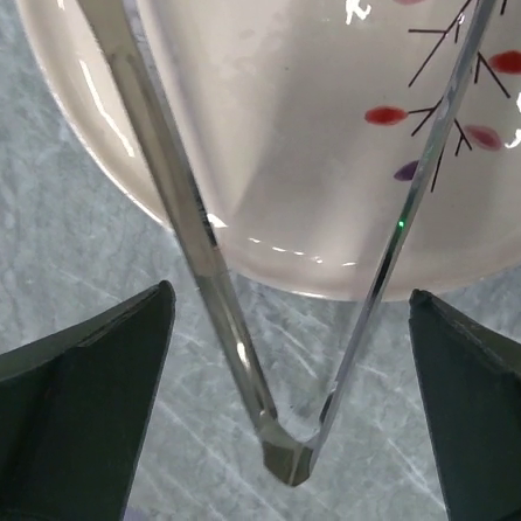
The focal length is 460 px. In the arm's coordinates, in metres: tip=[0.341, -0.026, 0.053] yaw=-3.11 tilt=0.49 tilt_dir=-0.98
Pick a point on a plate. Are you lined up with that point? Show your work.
Plate: at (304, 70)
Spot straight below the gripper: (317, 252)
Offset right in the image: about -0.006 m
Offset up in the image: about 0.066 m
Image right, in the arm's axes = (cos(yaw), sin(yaw)) = (cos(-3.11), sin(-3.11)) = (-1.000, -0.032)
Image up, in the arm's axes = (-sin(yaw), cos(yaw)) = (0.032, -1.000)
Move = offset right * image right + offset up * image up = -0.006 * (-1.000, -0.032) + 0.066 * (0.032, -1.000) = (0.008, -0.066) m
Goal = tip + move = (0.341, -0.026) + (0.008, -0.066) = (0.349, -0.092) m
Distance to move = sqrt(0.008^2 + (-0.066)^2) = 0.066 m
Lined up (within 0.02 m)? 0.066 >= 0.02, so no
